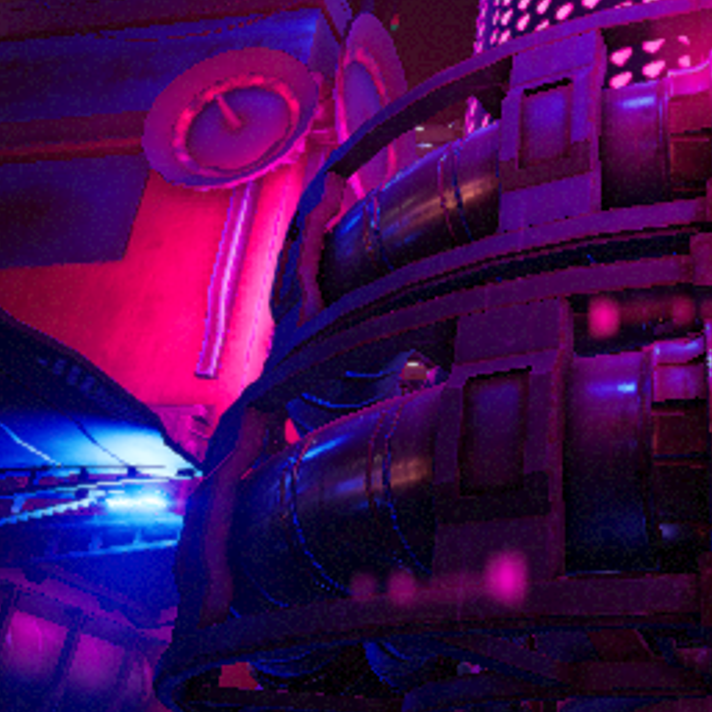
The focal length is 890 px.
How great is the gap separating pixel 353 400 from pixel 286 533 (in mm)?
3506

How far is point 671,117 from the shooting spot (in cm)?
612

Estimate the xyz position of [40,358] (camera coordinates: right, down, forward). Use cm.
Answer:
(-258, 7, 848)

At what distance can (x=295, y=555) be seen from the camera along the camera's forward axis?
6296mm

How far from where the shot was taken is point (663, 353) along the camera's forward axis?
498 centimetres

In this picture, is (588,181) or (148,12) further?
(148,12)

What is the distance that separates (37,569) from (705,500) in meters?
11.6

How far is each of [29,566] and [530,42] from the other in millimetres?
10504

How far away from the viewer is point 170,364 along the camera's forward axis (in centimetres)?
2070

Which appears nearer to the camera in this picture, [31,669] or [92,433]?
[92,433]

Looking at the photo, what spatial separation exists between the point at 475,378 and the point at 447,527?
923mm

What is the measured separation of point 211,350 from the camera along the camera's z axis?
66.8 feet

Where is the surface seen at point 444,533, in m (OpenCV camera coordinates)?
(0.51, 1.00, 4.89)

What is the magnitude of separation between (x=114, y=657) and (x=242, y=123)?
1202cm

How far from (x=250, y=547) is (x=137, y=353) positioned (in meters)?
15.0

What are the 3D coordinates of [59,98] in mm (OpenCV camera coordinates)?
(-7611, -6853, 27405)

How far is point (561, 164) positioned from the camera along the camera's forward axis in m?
6.20

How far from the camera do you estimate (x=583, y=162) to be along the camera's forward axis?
610 centimetres

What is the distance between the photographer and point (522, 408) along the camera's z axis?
16.2 feet

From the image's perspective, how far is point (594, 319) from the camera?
7.66 meters

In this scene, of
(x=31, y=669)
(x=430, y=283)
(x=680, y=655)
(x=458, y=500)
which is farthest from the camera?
(x=31, y=669)

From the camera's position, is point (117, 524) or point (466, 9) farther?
point (466, 9)

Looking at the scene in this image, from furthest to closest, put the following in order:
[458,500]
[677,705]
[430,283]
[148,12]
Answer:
[148,12] → [677,705] → [430,283] → [458,500]
